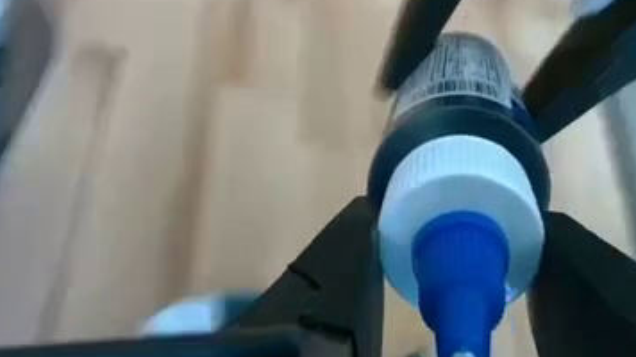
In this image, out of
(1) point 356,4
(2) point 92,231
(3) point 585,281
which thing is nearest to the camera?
(3) point 585,281

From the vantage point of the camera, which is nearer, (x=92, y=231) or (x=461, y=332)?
(x=461, y=332)

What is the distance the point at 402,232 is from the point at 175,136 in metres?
0.233

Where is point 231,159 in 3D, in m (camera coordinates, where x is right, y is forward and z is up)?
(-0.043, 0.311, 0.010)

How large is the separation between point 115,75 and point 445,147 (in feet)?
0.807

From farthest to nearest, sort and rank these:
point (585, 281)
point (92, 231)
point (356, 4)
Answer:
point (356, 4), point (92, 231), point (585, 281)

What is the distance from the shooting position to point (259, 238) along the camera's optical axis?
0.301 meters

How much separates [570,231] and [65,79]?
0.846 ft

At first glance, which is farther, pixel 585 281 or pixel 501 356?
pixel 501 356

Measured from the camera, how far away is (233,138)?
317mm

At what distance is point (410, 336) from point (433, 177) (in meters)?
0.236

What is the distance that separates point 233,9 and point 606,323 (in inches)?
12.69

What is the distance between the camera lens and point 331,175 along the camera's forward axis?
1.111 feet

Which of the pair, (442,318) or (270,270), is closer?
(442,318)

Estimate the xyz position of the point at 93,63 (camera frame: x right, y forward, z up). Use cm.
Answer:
(-10.6, 29.6, 5.6)

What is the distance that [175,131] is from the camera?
30.3 centimetres

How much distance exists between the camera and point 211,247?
288 mm

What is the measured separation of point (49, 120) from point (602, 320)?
0.261m

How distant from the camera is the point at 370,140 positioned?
1.194 feet

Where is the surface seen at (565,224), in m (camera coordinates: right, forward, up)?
(0.041, 0.091, -0.008)

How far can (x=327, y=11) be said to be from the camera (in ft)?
1.290

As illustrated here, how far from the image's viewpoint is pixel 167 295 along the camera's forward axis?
27.0 centimetres

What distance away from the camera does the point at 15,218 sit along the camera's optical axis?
0.833 feet
